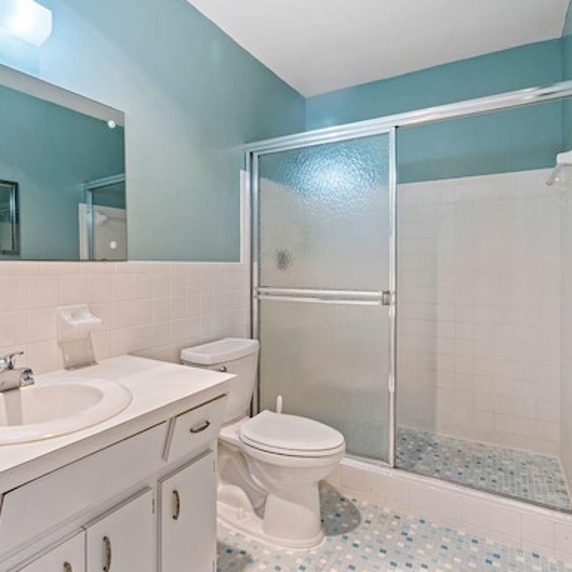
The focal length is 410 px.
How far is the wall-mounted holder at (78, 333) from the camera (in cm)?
146.1
